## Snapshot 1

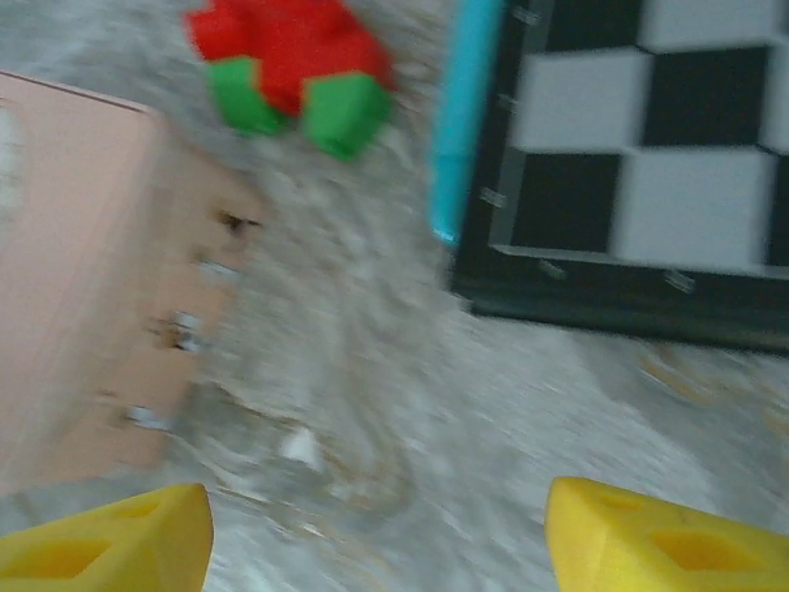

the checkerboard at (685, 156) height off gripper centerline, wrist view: Up: 47 mm.
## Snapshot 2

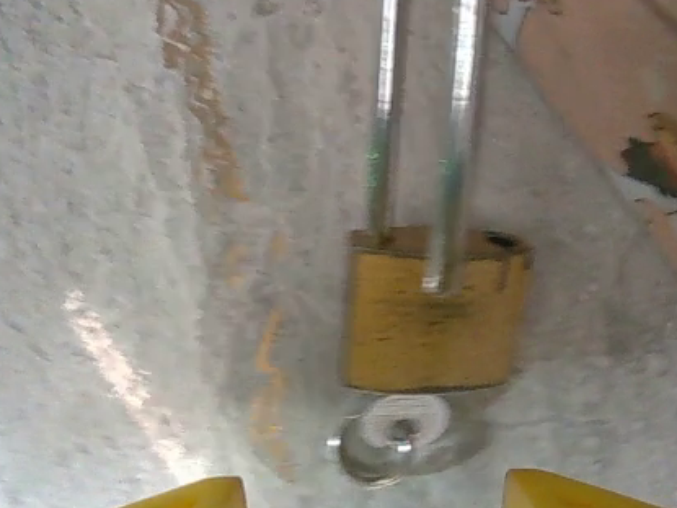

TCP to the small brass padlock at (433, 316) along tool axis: 17 mm.
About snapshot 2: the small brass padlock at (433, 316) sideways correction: Right: 9 mm.
